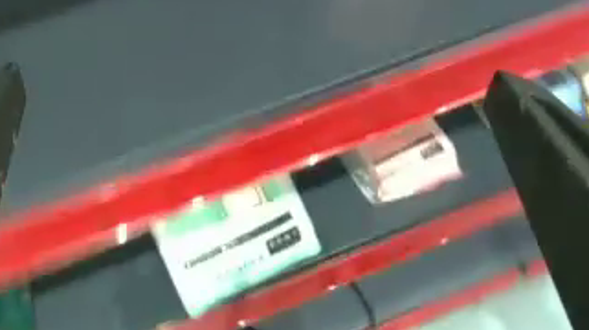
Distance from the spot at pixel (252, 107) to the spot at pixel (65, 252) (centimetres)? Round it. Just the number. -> 14
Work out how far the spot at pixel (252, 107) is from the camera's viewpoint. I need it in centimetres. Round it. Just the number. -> 36
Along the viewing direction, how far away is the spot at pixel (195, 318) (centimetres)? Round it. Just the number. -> 72
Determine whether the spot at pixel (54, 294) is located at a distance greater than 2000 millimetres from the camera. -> no
